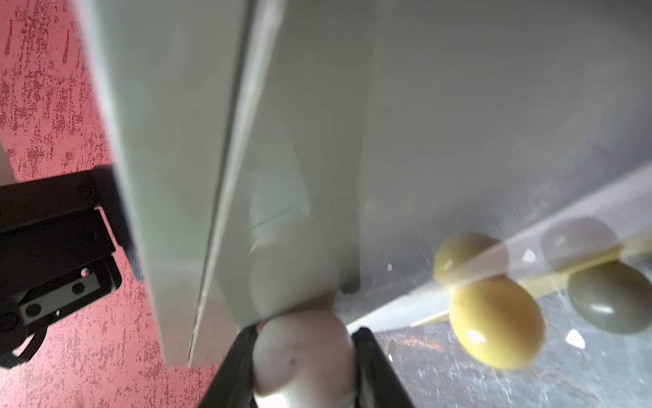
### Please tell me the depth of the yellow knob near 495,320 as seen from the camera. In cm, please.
10.7

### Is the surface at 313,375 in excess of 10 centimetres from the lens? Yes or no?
No.

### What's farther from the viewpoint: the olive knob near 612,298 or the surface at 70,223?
surface at 70,223

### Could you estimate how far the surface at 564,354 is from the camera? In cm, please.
19.9

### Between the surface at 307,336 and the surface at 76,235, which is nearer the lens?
surface at 307,336

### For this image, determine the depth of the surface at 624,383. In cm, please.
17.5

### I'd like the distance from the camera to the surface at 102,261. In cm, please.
17.8

